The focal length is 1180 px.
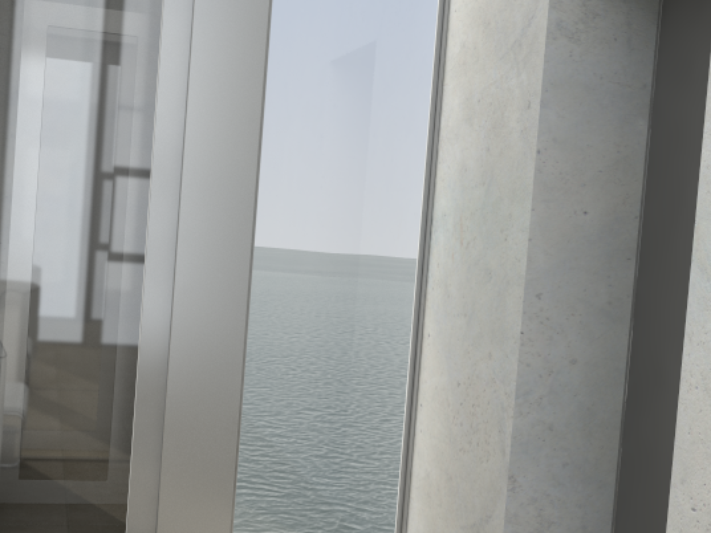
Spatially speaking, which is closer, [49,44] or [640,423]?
[640,423]

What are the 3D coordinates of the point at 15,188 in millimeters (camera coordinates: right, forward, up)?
(-1098, 3843, 250)

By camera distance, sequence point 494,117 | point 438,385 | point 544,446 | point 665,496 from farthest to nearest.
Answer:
point 438,385
point 494,117
point 544,446
point 665,496

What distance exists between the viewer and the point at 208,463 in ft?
13.2

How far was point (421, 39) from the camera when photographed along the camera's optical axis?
4247 millimetres

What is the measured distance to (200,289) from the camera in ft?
13.1

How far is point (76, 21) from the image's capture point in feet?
12.7

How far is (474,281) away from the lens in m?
3.80

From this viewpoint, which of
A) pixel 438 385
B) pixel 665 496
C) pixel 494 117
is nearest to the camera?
pixel 665 496

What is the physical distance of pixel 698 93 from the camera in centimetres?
321

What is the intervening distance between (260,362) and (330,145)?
0.81m

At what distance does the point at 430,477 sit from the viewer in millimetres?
4082

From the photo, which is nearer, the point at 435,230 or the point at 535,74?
the point at 535,74

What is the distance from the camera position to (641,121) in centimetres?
346

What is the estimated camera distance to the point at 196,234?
3.97 m

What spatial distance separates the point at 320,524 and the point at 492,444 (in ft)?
3.19

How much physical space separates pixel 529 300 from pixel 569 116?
1.80 feet

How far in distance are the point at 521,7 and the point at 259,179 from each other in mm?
1119

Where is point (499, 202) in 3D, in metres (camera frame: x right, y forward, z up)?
(0.45, 3.63, 0.20)

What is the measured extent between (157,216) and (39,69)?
1.97ft

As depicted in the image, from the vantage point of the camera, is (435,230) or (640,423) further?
(435,230)

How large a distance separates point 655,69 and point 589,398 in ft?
3.25

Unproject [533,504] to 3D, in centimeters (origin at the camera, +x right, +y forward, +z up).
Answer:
(53, 345, -70)
